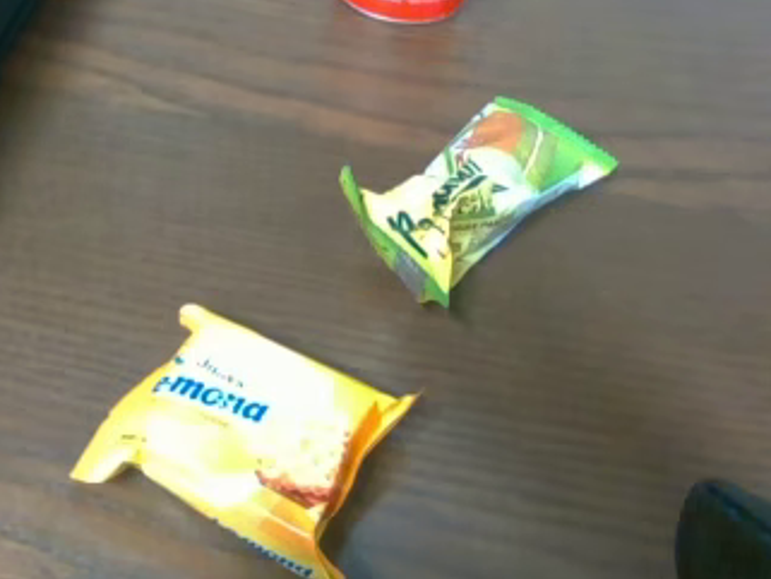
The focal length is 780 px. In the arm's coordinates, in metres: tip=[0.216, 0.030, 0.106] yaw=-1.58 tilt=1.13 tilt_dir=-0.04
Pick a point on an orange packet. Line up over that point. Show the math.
Orange packet: at (241, 438)
Spot straight below the gripper: below the picture
Gap right in the picture: about -0.007 m
Gap up in the picture: about 0.061 m
Picture right, in the arm's axes = (cos(yaw), sin(yaw)) = (cos(-1.58), sin(-1.58)) = (-0.009, -1.000)
Picture up, in the arm's axes = (-sin(yaw), cos(yaw)) = (1.000, -0.009)
Move = gap right * picture right + gap up * picture up = -0.007 * (-0.009, -1.000) + 0.061 * (1.000, -0.009) = (0.061, 0.006) m
New position = tip + move = (0.216, 0.030) + (0.061, 0.006) = (0.277, 0.036) m
Length of the move = sqrt(0.061^2 + 0.006^2) = 0.061 m
Already lined up (within 0.02 m)? 0.061 >= 0.02, so no
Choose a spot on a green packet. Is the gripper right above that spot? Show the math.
Green packet: at (476, 190)
Spot straight below the gripper: below the picture
Gap right in the picture: about 0.068 m
Gap up in the picture: about 0.152 m
Picture right, in the arm's axes = (cos(yaw), sin(yaw)) = (cos(-1.58), sin(-1.58)) = (-0.009, -1.000)
Picture up, in the arm's axes = (-sin(yaw), cos(yaw)) = (1.000, -0.009)
Move = gap right * picture right + gap up * picture up = 0.068 * (-0.009, -1.000) + 0.152 * (1.000, -0.009) = (0.151, -0.069) m
New position = tip + move = (0.216, 0.030) + (0.151, -0.069) = (0.367, -0.039) m
Length of the move = sqrt(0.151^2 + (-0.069)^2) = 0.166 m
Lined up (within 0.02 m)? 0.166 >= 0.02, so no
